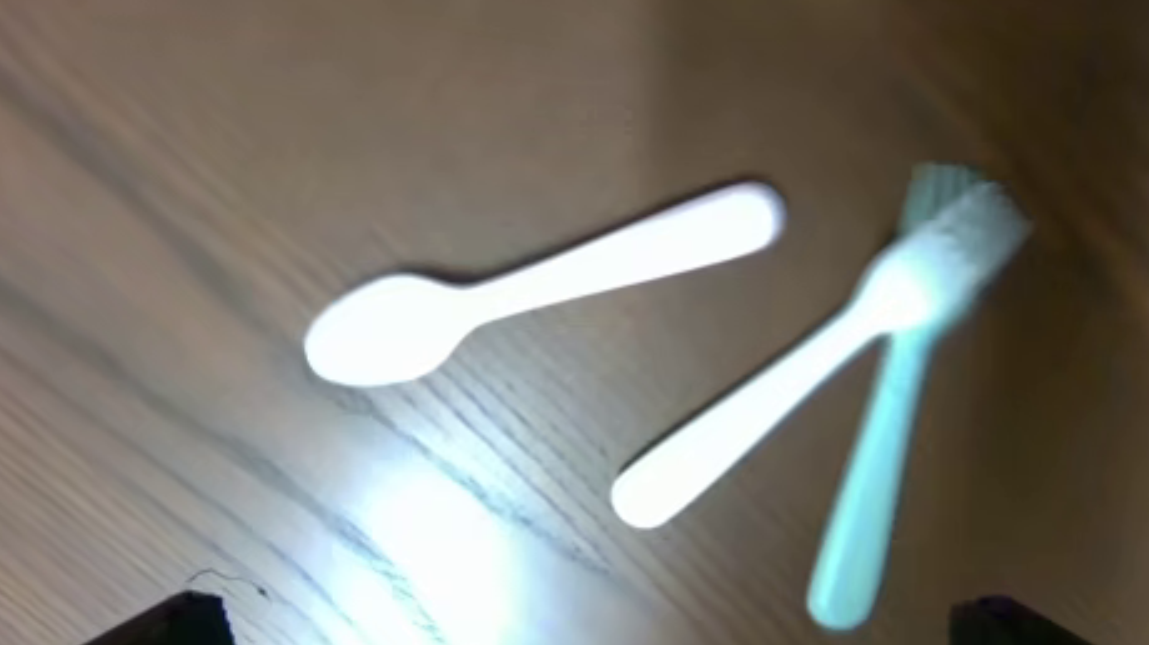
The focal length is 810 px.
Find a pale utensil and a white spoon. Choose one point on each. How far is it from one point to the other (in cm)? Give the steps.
Pale utensil: at (947, 258), depth: about 25.9 cm
White spoon: at (385, 333), depth: about 27.6 cm
Offset across the image: about 18.5 cm
Depth offset = 27.6 - 25.9 = 1.7 cm
Straight-line distance = sqrt(offset across the image^2 + depth offset^2) = sqrt(18.5^2 + 1.7^2) = 18.6 cm
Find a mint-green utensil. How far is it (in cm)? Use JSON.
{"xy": [848, 578], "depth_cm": 28.2}
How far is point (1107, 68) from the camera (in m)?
0.250
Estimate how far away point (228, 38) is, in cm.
26.4
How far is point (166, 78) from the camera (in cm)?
26.7
